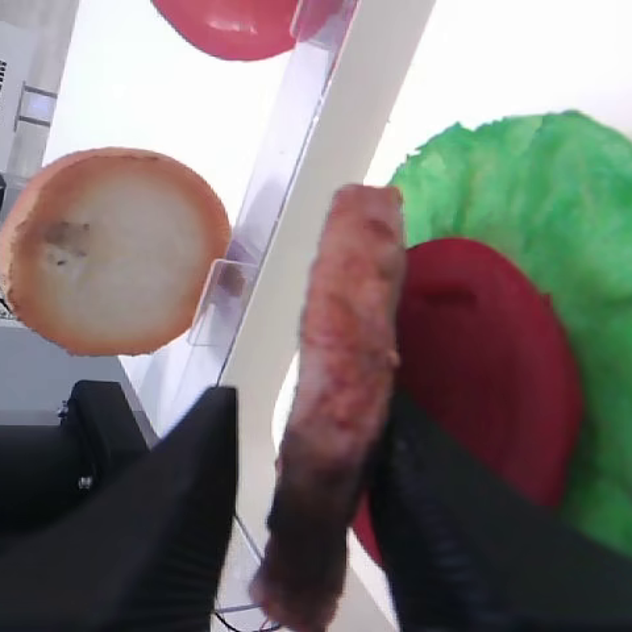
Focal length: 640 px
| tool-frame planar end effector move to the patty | 6 mm right and 18 mm up |
